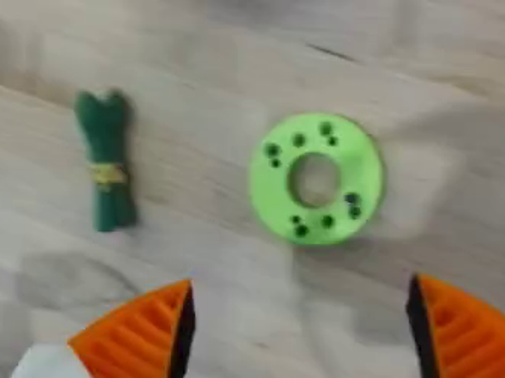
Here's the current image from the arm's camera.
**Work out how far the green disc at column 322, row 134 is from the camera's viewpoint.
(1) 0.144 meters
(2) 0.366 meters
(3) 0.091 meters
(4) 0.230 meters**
(2)

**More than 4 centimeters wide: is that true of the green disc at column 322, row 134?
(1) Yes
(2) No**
(1)

